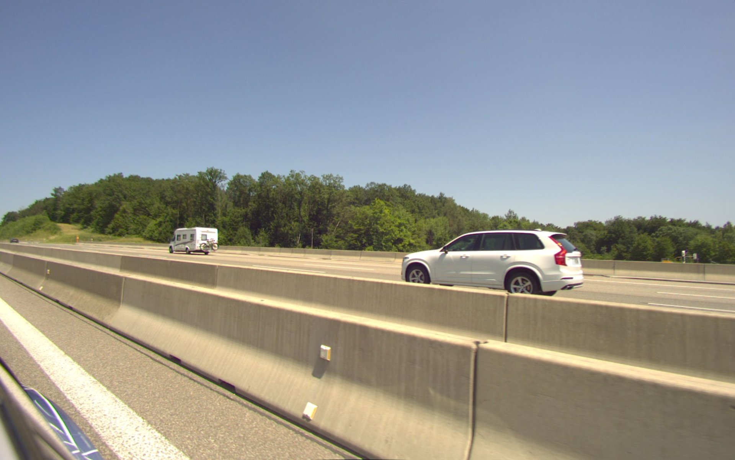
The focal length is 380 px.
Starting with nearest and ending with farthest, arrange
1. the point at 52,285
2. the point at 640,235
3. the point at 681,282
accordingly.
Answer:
the point at 681,282 → the point at 640,235 → the point at 52,285

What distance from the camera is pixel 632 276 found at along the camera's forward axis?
7764 millimetres

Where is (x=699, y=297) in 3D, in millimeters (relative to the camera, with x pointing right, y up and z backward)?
(6344, -1257, -7167)

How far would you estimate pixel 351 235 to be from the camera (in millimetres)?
77270

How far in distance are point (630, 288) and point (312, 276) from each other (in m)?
10.7

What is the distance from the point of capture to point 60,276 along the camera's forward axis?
8820 millimetres

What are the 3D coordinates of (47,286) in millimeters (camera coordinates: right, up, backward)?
(-7707, -1378, -9363)

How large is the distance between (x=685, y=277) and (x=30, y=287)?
15.3 metres

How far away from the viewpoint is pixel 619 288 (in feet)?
25.7

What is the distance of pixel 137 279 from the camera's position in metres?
10.4

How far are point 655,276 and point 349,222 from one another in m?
70.1

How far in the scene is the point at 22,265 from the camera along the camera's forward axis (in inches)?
479

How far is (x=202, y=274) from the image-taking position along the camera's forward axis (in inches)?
321

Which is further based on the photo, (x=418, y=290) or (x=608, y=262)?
(x=418, y=290)

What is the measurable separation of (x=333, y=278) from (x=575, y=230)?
29.5 ft

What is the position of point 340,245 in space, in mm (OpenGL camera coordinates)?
(-4433, -3292, -78073)

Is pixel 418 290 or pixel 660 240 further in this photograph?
pixel 418 290

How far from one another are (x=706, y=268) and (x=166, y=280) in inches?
446

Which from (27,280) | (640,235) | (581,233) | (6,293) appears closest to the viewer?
(640,235)

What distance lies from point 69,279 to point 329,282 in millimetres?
7187

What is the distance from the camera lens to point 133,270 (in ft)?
36.0

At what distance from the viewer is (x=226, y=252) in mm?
35821
